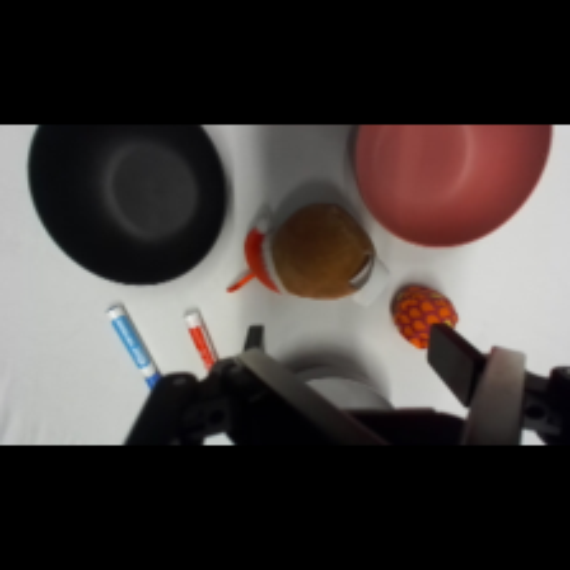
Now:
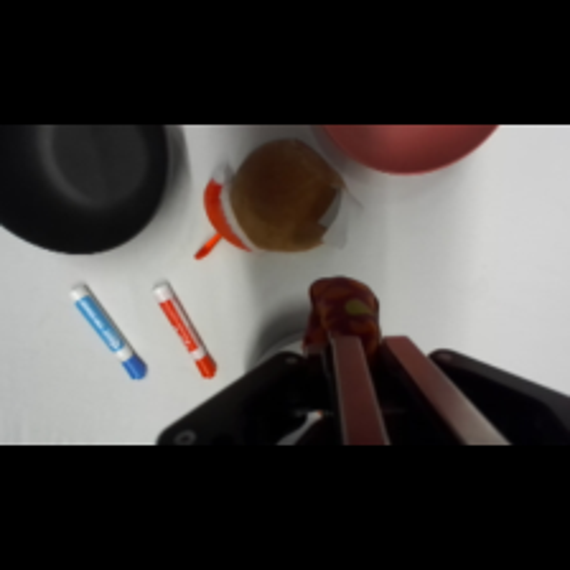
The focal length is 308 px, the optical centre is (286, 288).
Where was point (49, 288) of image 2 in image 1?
[88, 304]
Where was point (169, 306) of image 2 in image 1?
[197, 332]
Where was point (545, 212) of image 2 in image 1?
[546, 284]
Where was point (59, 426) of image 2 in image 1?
[75, 431]
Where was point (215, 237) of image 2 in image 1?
[248, 276]
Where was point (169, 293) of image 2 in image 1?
[198, 321]
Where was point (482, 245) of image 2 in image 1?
[487, 307]
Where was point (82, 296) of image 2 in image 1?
[118, 315]
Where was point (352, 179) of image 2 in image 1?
[378, 237]
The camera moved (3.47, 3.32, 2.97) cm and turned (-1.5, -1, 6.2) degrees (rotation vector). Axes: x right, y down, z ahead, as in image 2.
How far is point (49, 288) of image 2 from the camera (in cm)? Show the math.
Same point in image 1: (88, 304)
Lens distortion: small
With the camera's turn undone = (88, 304) rotated by (1.5, 1, -6.2) degrees = (98, 317)
Disparity in x = 98 - 49 = 49 px
Pixels from centre = 98 - 286 = -188 px
Depth = (focal length · move right - pixels from centre · move ahead) / disparity = (308 · 3.47 - (-188) · 2.97) / 49 = (1068.76 - (-558.36)) / 49 = 1627.12 / 49 = 33.2 cm
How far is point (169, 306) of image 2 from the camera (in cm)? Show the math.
Same point in image 1: (197, 332)
Lens distortion: small
With the camera's turn undone = (197, 332) rotated by (1.5, 1, -6.2) degrees = (208, 333)
Disparity in x = 208 - 169 = 39 px
Pixels from centre = 208 - 286 = -78 px
Depth = (focal length · move right - pixels from centre · move ahead) / disparity = (308 · 3.47 - (-78) · 2.97) / 39 = (1068.76 - (-231.66)) / 39 = 1300.42 / 39 = 33.3 cm
